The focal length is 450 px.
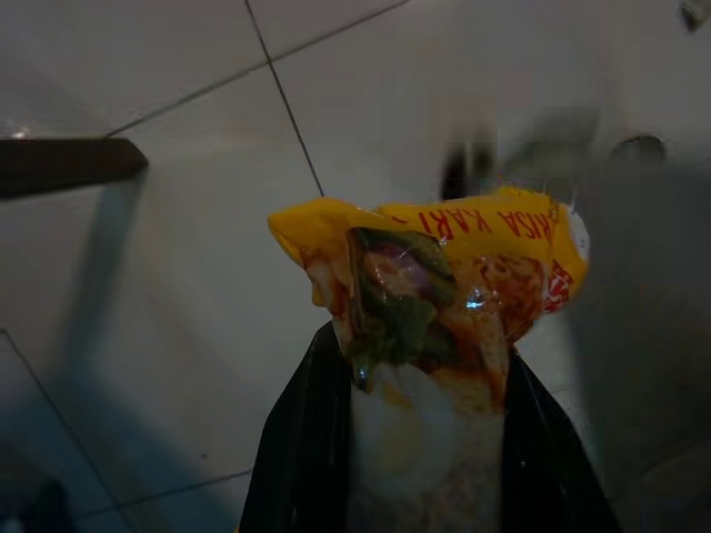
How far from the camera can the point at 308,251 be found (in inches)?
3.15

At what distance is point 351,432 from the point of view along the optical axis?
2.73 inches

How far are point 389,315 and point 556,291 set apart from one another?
0.148 ft

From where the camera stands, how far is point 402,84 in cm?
58.2

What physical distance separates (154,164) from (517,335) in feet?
2.254

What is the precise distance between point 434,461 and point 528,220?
0.151 ft

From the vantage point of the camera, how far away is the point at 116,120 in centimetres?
64.1

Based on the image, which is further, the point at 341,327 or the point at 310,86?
the point at 310,86

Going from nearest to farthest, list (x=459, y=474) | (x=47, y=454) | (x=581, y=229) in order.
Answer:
(x=459, y=474)
(x=581, y=229)
(x=47, y=454)

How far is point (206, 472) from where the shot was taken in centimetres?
87.5

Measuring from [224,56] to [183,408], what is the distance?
61.4 centimetres

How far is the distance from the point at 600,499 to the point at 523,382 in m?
0.018

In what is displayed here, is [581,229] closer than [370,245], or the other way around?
[370,245]

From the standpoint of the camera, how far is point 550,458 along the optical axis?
0.063 meters

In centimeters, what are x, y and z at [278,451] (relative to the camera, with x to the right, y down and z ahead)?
(-1.2, 2.7, 6.6)

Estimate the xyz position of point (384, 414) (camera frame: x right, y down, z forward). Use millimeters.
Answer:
(4, 22, 66)

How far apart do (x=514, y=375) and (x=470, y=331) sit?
0.014 metres

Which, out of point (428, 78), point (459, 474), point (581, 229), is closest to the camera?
point (459, 474)

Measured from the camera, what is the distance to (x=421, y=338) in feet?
0.215

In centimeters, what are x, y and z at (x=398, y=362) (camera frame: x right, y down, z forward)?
(0.6, 1.4, 6.5)

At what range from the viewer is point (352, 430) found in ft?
0.227

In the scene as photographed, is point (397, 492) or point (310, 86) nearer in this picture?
point (397, 492)

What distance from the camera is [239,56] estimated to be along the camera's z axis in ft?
2.006
